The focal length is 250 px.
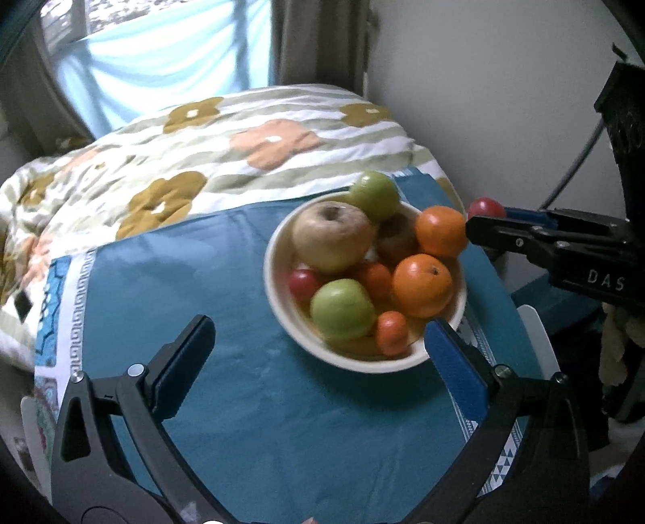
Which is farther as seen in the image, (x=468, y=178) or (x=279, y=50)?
(x=279, y=50)

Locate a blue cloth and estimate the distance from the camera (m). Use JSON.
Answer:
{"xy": [169, 290], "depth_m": 0.226}

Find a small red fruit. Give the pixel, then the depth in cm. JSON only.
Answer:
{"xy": [303, 283], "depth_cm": 21.0}

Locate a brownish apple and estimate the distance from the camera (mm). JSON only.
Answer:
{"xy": [333, 236], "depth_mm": 201}

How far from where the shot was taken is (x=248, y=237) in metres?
0.274

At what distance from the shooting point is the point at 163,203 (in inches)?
21.77

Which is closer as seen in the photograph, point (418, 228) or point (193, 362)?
point (193, 362)

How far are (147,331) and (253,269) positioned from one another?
0.136 meters

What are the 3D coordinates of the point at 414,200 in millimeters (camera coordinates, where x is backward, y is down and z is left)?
(-322, -62, -127)

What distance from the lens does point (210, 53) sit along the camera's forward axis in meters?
0.934

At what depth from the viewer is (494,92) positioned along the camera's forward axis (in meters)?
0.522

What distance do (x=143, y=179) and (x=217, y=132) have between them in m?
0.307

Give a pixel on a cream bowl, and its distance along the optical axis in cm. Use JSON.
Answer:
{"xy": [278, 298], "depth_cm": 20.1}

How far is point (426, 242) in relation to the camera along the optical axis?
0.712 ft

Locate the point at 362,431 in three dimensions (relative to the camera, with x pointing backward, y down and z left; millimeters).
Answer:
(-162, 155, -33)

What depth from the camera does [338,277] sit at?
21.9 centimetres

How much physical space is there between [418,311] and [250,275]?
16.6cm

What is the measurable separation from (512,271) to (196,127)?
1240mm

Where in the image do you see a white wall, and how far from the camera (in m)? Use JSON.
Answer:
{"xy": [484, 101], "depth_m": 0.578}

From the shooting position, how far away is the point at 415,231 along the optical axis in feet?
0.748

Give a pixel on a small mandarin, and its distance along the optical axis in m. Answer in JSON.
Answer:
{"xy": [392, 333], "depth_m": 0.179}

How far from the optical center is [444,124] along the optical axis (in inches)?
31.08
